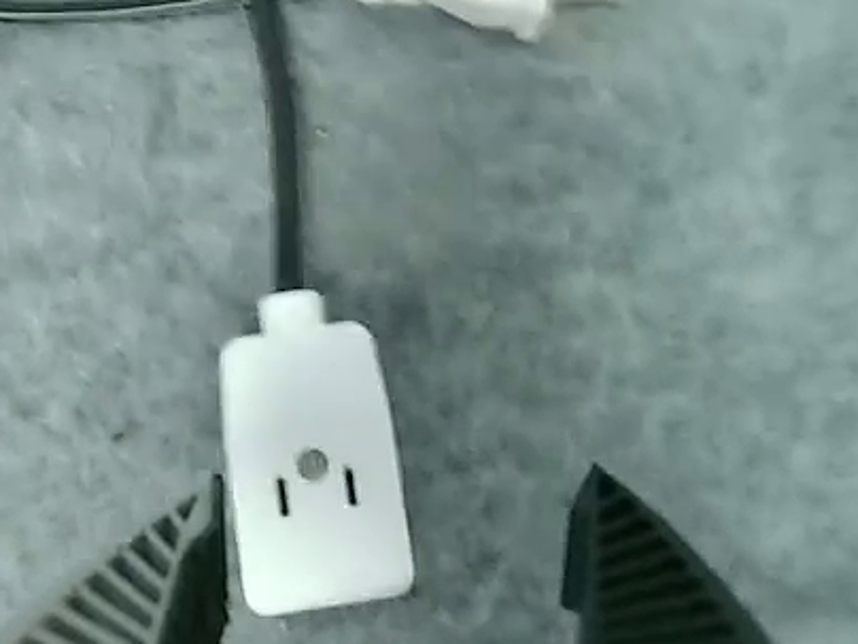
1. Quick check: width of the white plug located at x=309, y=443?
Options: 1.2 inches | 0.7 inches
1.2 inches
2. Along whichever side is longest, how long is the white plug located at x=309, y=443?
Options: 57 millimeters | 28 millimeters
57 millimeters
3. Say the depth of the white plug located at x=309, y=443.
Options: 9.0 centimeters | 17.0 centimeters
17.0 centimeters
